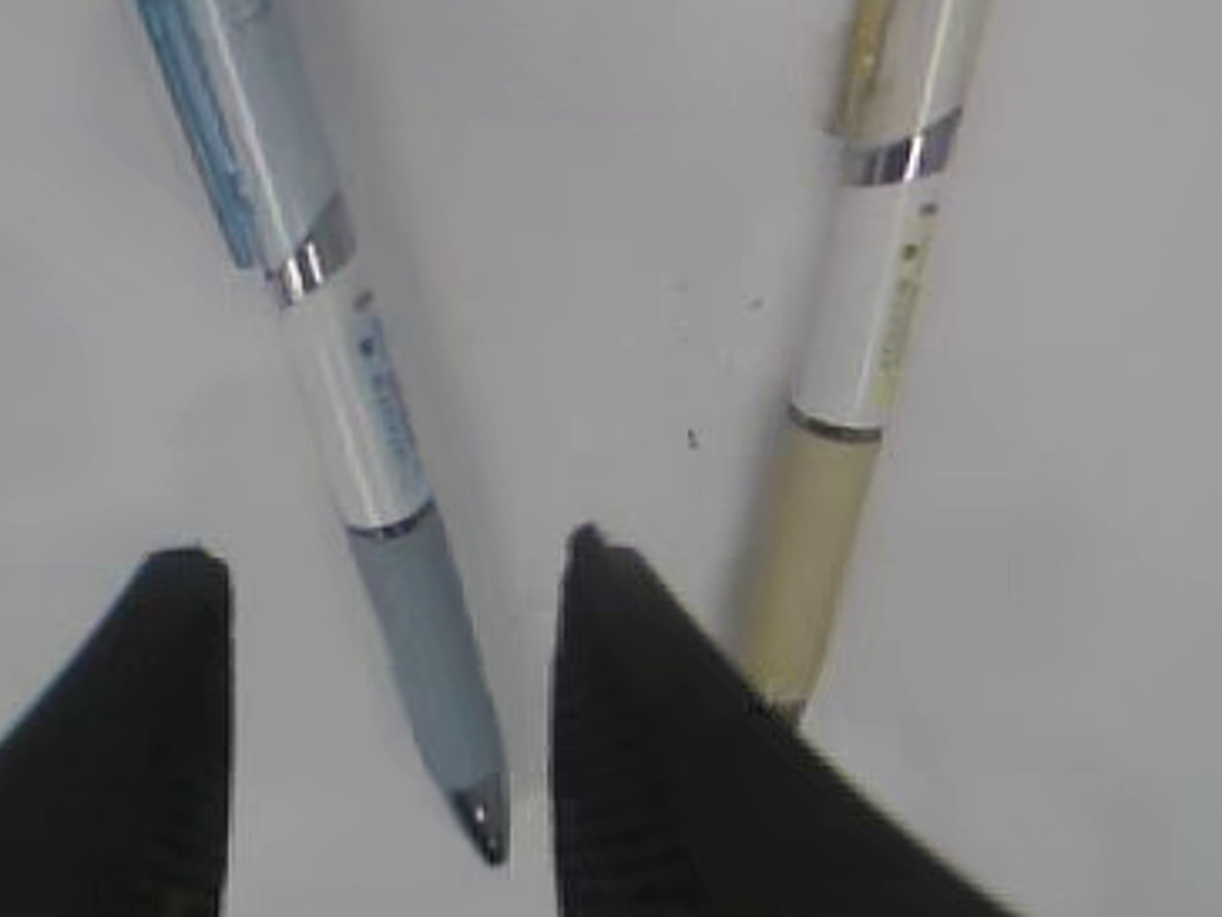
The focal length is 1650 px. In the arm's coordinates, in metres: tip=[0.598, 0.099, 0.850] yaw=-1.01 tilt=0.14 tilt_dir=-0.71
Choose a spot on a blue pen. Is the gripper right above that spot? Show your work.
Blue pen: at (303, 293)
Spot straight below the gripper: (303, 281)
Error right in the picture ~ 0.000 m
Error up in the picture ~ -0.001 m
Picture right, in the arm's axes = (cos(yaw), sin(yaw)) = (cos(-1.01), sin(-1.01)) = (0.532, -0.847)
Picture up, in the arm's axes = (-sin(yaw), cos(yaw)) = (0.847, 0.532)
Move = error right * picture right + error up * picture up = 0.000 * (0.532, -0.847) + (-0.001) * (0.847, 0.532) = (-0.001, -0.001) m
Goal = tip + move = (0.598, 0.099) + (-0.001, -0.001) = (0.597, 0.098) m
Length of the move = sqrt((-0.001)**2 + (-0.001)**2) = 0.001 m
Lined up (within 0.02 m)? 0.001 < 0.02, so yes
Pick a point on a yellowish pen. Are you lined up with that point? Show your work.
Yellowish pen: at (901, 203)
Spot straight below the gripper: (303, 281)
Error right in the picture ~ 0.071 m
Error up in the picture ~ 0.008 m
Picture right, in the arm's axes = (cos(yaw), sin(yaw)) = (cos(-1.01), sin(-1.01)) = (0.532, -0.847)
Picture up, in the arm's axes = (-sin(yaw), cos(yaw)) = (0.847, 0.532)
Move = error right * picture right + error up * picture up = 0.071 * (0.532, -0.847) + 0.008 * (0.847, 0.532) = (0.045, -0.056) m
Goal = tip + move = (0.598, 0.099) + (0.045, -0.056) = (0.643, 0.043) m
Length of the move = sqrt(0.045**2 + (-0.056)**2) = 0.072 m
Lined up (within 0.02 m)? 0.072 >= 0.02, so no
